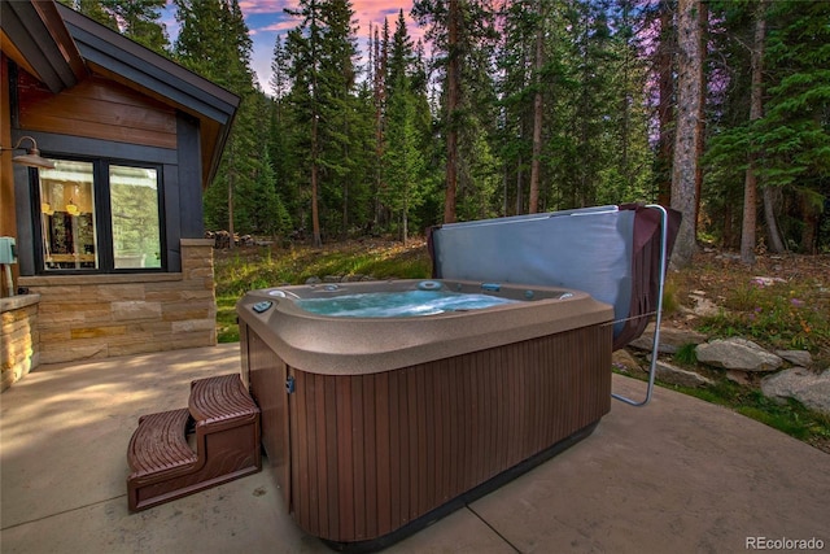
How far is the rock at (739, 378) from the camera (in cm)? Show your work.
Endpoints: (725, 375), (749, 379)
True size ~ 20.4 cm
Size in pixels = sqrt((749 - 725)**2 + (379 - 375)**2) = 24 px
Focal length ~ 360 px
Distance = focal length * true size / size in pixels = 360 * 20.4 / 24 = 306.0 cm
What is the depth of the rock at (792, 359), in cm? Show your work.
Endpoints: (777, 354), (812, 358)
True size ~ 27.9 cm
Size in pixels = sqrt((812 - 777)**2 + (358 - 354)**2) = 35 px
Distance = focal length * true size / size in pixels = 360 * 27.9 / 35 = 287.0 cm
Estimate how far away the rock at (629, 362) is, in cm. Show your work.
Endpoints: (614, 352), (643, 373)
True size ~ 36.7 cm
Size in pixels = sqrt((643 - 614)**2 + (373 - 352)**2) = 36 px
Distance = focal length * true size / size in pixels = 360 * 36.7 / 36 = 367.0 cm
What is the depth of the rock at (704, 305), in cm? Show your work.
Endpoints: (690, 310), (719, 310)
True size ~ 30.8 cm
Size in pixels = 719 - 690 = 29 px
Distance = focal length * true size / size in pixels = 360 * 30.8 / 29 = 382.3 cm
